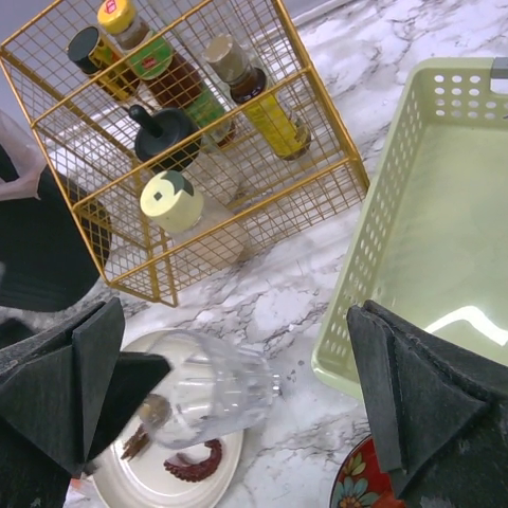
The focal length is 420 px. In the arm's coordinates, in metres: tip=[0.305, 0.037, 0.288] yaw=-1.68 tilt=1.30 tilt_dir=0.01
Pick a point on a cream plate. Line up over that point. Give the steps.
Cream plate: at (135, 484)
Where the gripper would land: (375, 384)
Error right in the picture: about -0.257 m
Error up in the picture: about -0.087 m
Picture right, in the arm's axes = (cos(yaw), sin(yaw)) = (cos(-1.68), sin(-1.68)) = (-0.109, -0.994)
Picture up, in the arm's axes = (-sin(yaw), cos(yaw)) = (0.994, -0.109)
Move = error right * picture right + error up * picture up = -0.257 * (-0.109, -0.994) + (-0.087) * (0.994, -0.109) = (-0.058, 0.265) m
Target = tip + move = (0.305, 0.037) + (-0.058, 0.265) = (0.247, 0.302) m
Length of the move = sqrt((-0.058)^2 + 0.265^2) = 0.271 m
Already lined up (within 0.02 m)? 0.271 >= 0.02, so no
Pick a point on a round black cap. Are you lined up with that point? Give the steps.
Round black cap: at (82, 47)
Where the gripper would land: (375, 384)
Error right in the picture: about -0.188 m
Error up in the picture: about 0.288 m
Picture right, in the arm's axes = (cos(yaw), sin(yaw)) = (cos(-1.68), sin(-1.68)) = (-0.109, -0.994)
Picture up, in the arm's axes = (-sin(yaw), cos(yaw)) = (0.994, -0.109)
Move = error right * picture right + error up * picture up = -0.188 * (-0.109, -0.994) + 0.288 * (0.994, -0.109) = (0.307, 0.155) m
Target = tip + move = (0.305, 0.037) + (0.307, 0.155) = (0.612, 0.192) m
Length of the move = sqrt(0.307^2 + 0.155^2) = 0.344 m
Lined up (within 0.02 m)? 0.344 >= 0.02, so no
